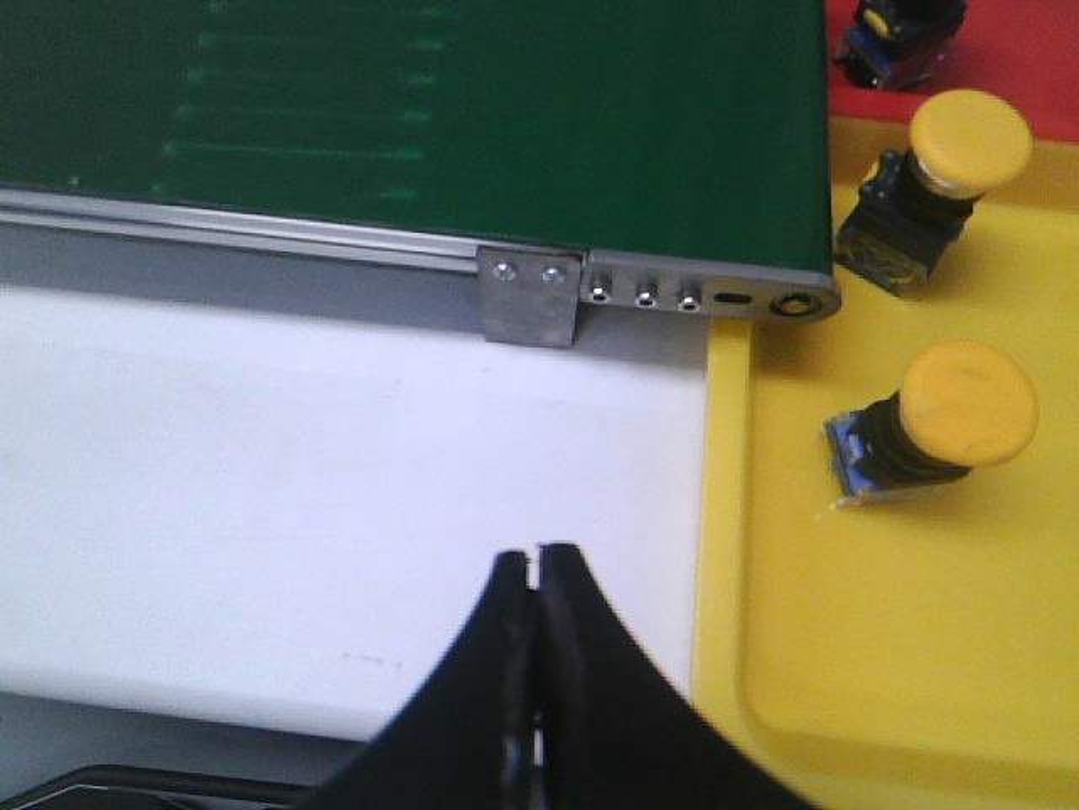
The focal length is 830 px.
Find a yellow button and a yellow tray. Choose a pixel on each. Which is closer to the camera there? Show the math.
Yellow button: pixel (968, 404), depth: about 23.8 cm
Yellow tray: pixel (889, 645), depth: about 28.4 cm
Compare the depths: 23.8 < 28.4
Closer to the camera: yellow button
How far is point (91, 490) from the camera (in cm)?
29.7
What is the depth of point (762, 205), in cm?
26.5
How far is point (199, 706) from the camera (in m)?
0.271
